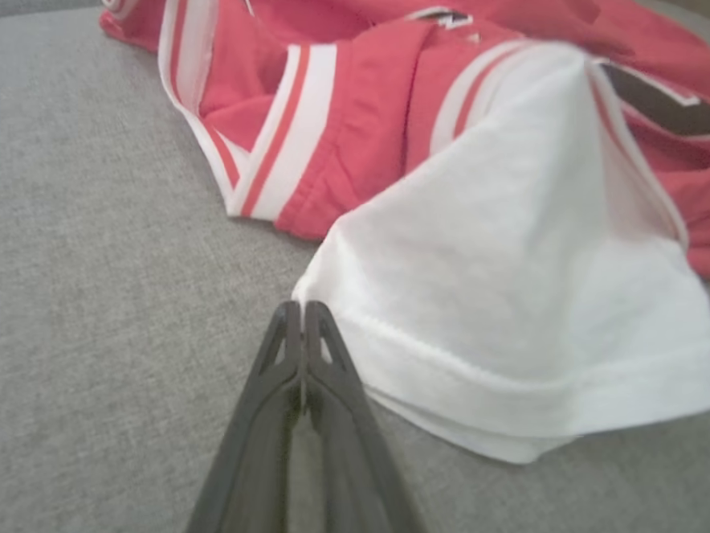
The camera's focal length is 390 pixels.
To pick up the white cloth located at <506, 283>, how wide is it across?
Probably around 9.3 centimeters.
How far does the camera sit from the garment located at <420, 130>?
Roughly 10.4 centimeters.
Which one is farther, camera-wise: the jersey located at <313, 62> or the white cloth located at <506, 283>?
The jersey is more distant.
